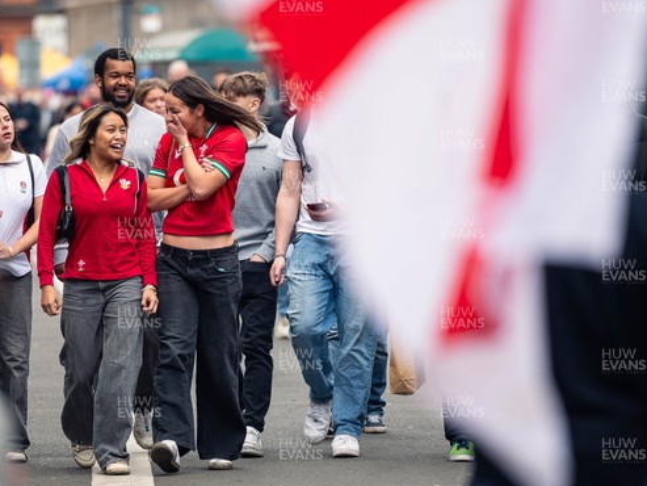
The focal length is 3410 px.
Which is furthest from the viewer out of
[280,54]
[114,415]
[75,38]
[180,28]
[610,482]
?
[75,38]

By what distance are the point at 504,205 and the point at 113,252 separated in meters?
11.4

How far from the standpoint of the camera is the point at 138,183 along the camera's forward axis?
51.5 ft

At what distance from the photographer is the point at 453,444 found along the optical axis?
1635 cm

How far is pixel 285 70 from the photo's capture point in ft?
12.5

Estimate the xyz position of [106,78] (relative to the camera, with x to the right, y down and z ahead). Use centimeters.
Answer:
(-112, -85, 1758)

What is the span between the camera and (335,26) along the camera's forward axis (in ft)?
12.7

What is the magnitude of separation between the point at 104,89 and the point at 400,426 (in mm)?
2600

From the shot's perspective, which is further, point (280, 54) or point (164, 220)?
point (164, 220)

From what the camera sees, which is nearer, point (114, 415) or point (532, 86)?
point (532, 86)

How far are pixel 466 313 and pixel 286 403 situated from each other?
1613 centimetres

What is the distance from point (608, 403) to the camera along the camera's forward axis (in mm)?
5485

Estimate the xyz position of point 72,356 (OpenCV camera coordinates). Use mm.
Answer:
(-1146, 519, 15590)

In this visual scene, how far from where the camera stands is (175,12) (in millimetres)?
14059

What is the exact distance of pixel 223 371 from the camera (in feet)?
52.4

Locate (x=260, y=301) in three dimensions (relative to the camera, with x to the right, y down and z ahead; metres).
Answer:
(-0.32, 0.30, 17.34)

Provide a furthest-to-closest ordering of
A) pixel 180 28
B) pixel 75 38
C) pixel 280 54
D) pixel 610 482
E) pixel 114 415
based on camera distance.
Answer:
pixel 75 38 > pixel 180 28 > pixel 114 415 > pixel 610 482 > pixel 280 54

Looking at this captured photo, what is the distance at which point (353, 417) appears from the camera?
16697 mm

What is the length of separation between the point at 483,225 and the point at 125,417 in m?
11.4

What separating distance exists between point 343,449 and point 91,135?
6.68 feet

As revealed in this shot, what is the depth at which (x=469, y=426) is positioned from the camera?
4367mm

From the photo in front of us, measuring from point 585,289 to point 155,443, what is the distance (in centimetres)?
1074

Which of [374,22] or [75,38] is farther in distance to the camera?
[75,38]
